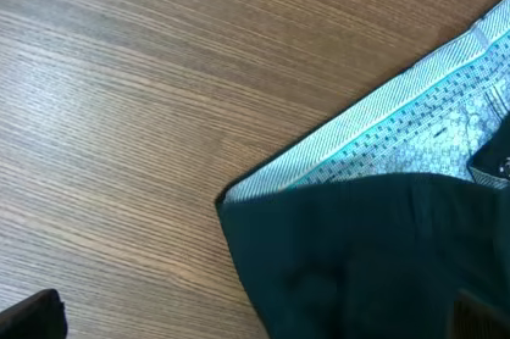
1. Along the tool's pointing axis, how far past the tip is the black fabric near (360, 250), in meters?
0.145m
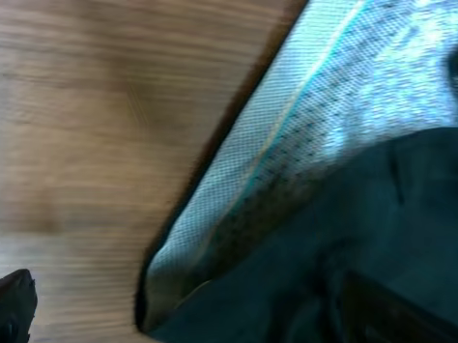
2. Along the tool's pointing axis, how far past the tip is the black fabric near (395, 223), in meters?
0.064m
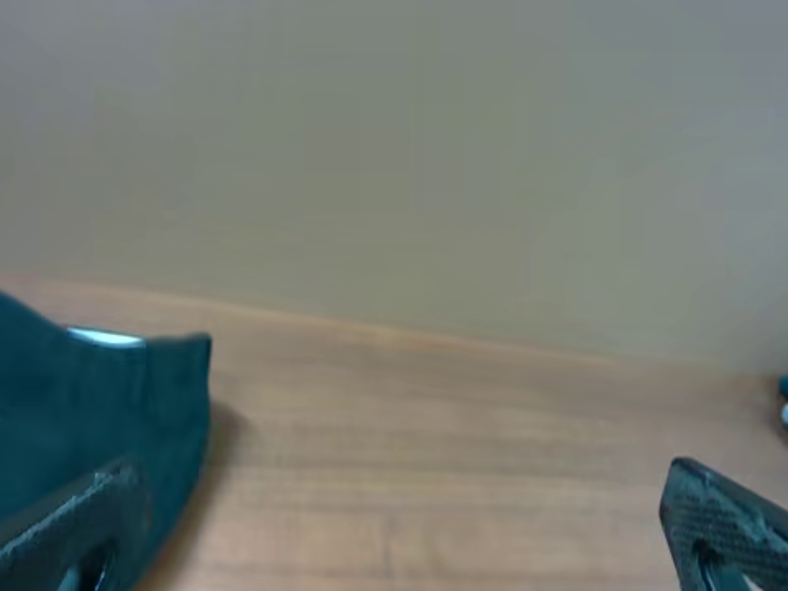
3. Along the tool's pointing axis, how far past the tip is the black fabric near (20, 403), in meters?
0.223m
